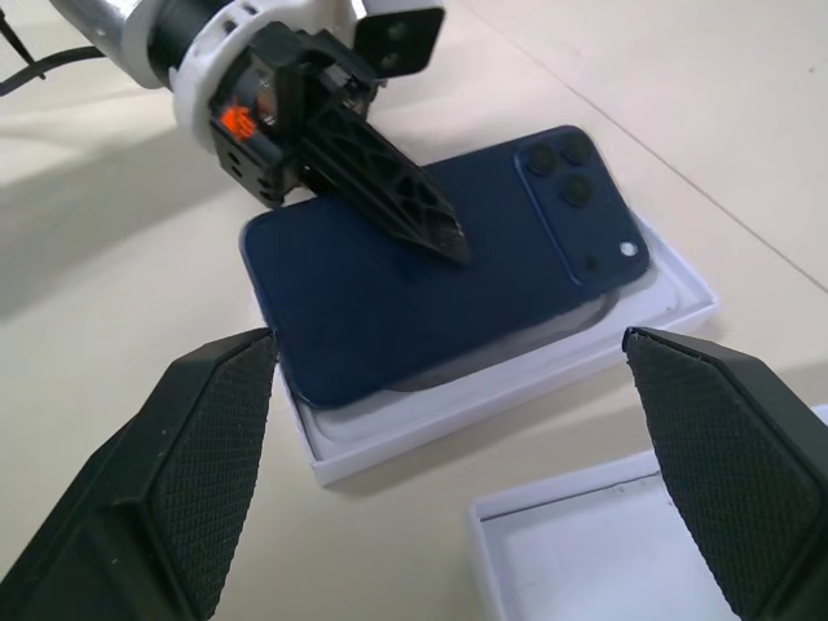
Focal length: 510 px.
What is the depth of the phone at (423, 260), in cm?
20.6
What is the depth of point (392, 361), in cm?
17.9
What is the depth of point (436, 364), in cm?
18.1
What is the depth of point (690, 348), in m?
0.082
